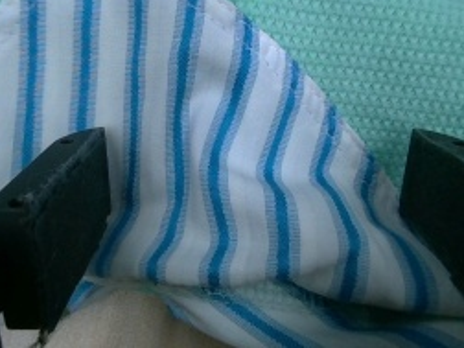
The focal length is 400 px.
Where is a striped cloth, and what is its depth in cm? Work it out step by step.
Position in the image: (256, 232)
Edge pixels: (163, 296), (240, 14)
Span in the image = sqrt((240 - 163)^2 + (296 - 14)^2) = 292 px
Physical span: about 6.8 cm
Distance from the camera = focal length * physical span / span in the image = 400 * 6.8 / 292 = 9.3 cm
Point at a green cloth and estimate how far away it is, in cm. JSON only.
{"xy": [391, 4], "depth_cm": 11.4}
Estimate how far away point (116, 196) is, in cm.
9.7
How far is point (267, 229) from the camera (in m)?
0.090
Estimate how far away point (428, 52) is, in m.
0.111
